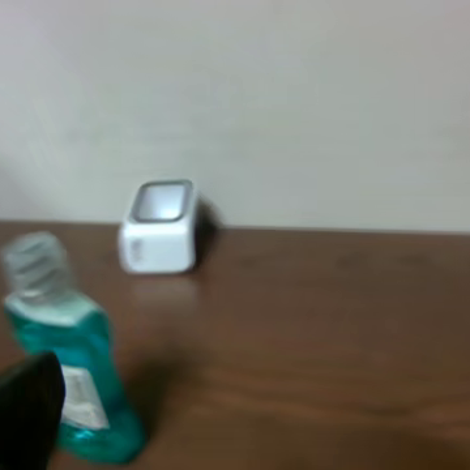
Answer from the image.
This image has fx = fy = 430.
Is the bottle at <59, 320> beyond where the jaws end up after a 7.8 cm advance along their pointing direction? Yes.
how much left or right till im lined up with the bottle at <59, 320> 12.4 cm left.
